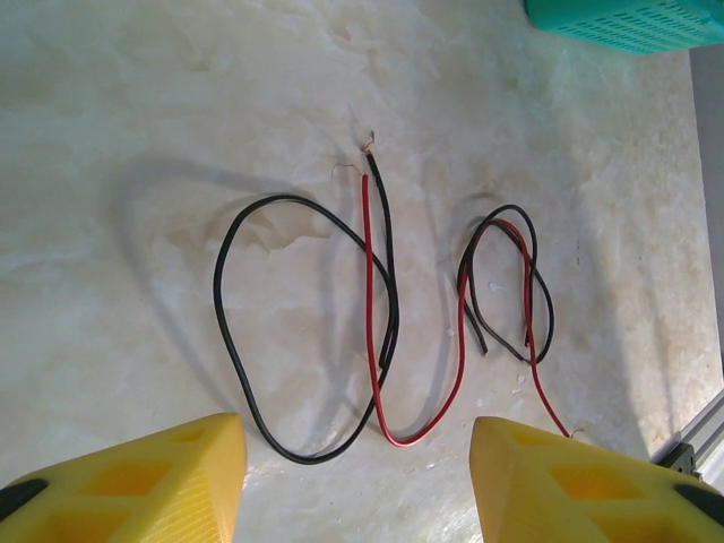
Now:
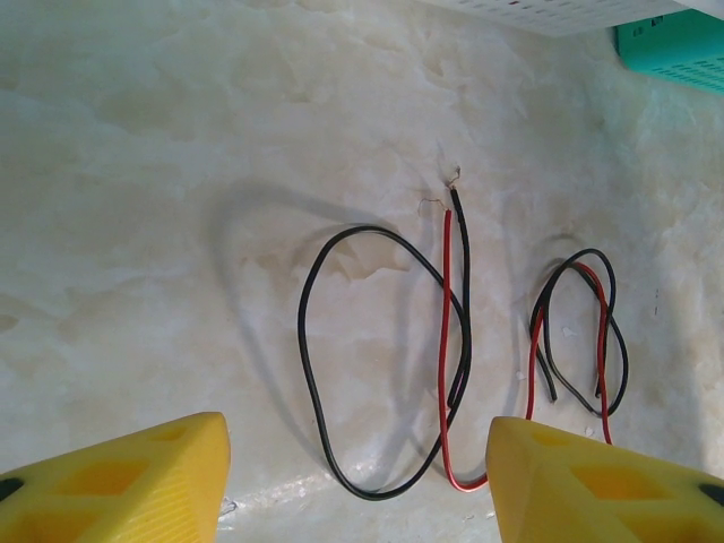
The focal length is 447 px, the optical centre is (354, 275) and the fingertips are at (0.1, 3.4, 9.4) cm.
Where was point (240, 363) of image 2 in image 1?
[158, 343]
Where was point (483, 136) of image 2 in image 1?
[397, 99]
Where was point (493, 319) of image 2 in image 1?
[419, 279]
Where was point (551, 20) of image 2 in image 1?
out of view
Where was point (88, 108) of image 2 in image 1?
out of view
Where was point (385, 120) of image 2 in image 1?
[292, 87]
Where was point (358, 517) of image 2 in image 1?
[297, 482]
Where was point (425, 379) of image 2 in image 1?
[356, 343]
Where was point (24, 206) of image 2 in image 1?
out of view
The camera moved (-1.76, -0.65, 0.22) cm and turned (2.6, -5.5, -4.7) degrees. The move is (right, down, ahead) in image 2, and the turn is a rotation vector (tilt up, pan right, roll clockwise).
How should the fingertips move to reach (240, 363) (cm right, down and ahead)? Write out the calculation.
In image 1: (158, 343)
Lens distortion: small
Corrected for the turn = (158, 343) rotated by (-2.6, 5.5, 4.7) degrees = (201, 347)
Parallax in x = 201 - 240 = -39 px
Pixels from centre = 201 - 354 = -153 px
Depth = (focal length × move right - pixels from centre × move ahead) / parallax = (447 × (-1.76) - (-153) × 0.22) / (-39) = (-786.72 - (-33.66)) / (-39) = -753.06 / (-39) = 19.3 cm
Right of the camera = (x - centre x) × depth / focal length = (240 - 354) × 19.3 / 447 = -4.9 cm
Down from the camera = (y - centre y) × depth / focal length = (363 - 275) × 19.3 / 447 = 3.8 cm
Offset = (right, down, depth) - fingertips = (-4.9, 3.8, 19.3) - (0.1, 3.4, 9.4) = (-5.0, 0.4, 9.9) cm
Is that point where the fingertips would close? no
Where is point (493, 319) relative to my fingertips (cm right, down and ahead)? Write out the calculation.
In image 1: (419, 279)
Lens distortion: small
Corrected for the turn = (419, 279) rotated by (-2.6, 5.5, 4.7) degrees = (462, 307)
Parallax in x = 462 - 493 = -31 px
Pixels from centre = 462 - 354 = 108 px
Depth = (focal length × move right - pixels from centre × move ahead) / parallax = (447 × (-1.76) - 108 × 0.22) / (-31) = (-786.72 - 23.76) / (-31) = -810.48 / (-31) = 26.1 cm
Right of the camera = (x - centre x) × depth / focal length = (493 - 354) × 26.1 / 447 = 8.1 cm
Down from the camera = (y - centre y) × depth / focal length = (319 - 275) × 26.1 / 447 = 2.6 cm
Offset = (right, down, depth) - fingertips = (8.1, 2.6, 26.1) - (0.1, 3.4, 9.4) = (8.0, -0.8, 16.7) cm
Is that point where the fingertips would close? no
